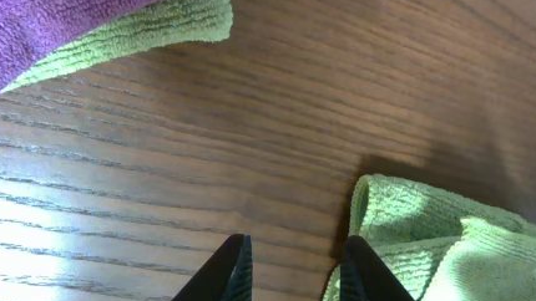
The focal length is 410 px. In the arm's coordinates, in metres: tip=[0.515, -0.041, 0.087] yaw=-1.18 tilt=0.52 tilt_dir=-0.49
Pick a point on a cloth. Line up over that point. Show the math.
Cloth: pixel (480, 265)
Where the gripper would land: (205, 162)
Offset right in the picture ≈ 0.126 m
Offset up in the picture ≈ -0.056 m
Picture right, in the arm's axes = (cos(yaw), sin(yaw)) = (cos(-1.18), sin(-1.18)) = (0.381, -0.925)
Picture up, in the arm's axes = (-sin(yaw), cos(yaw)) = (0.925, 0.381)
Move = offset right × picture right + offset up × picture up = 0.126 × (0.381, -0.925) + (-0.056) × (0.925, 0.381) = (-0.004, -0.138) m
Target = tip + move = (0.515, -0.041) + (-0.004, -0.138) = (0.511, -0.179) m
Length of the move = √((-0.004)² + (-0.138)²) = 0.138 m
Lined up to begin with (within 0.02 m)? 0.138 ≥ 0.02, so no
